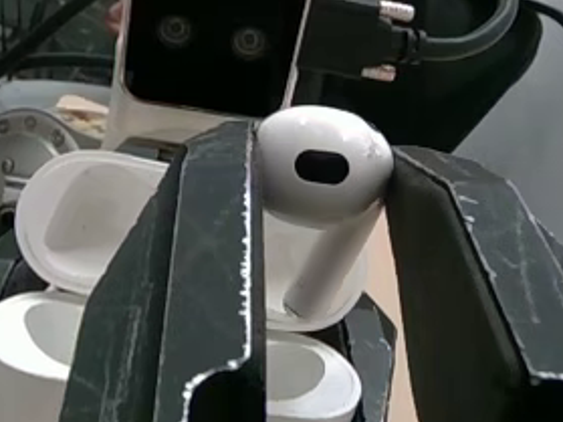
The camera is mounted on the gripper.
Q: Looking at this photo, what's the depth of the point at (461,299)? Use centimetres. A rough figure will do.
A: 7 cm.
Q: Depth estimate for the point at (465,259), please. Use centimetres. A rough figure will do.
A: 7 cm.
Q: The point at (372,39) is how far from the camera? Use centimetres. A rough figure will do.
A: 19 cm.
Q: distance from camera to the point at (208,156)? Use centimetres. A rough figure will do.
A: 8 cm.
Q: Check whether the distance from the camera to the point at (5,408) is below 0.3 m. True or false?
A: True.
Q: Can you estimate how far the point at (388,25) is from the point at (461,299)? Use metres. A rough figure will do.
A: 0.13 m.
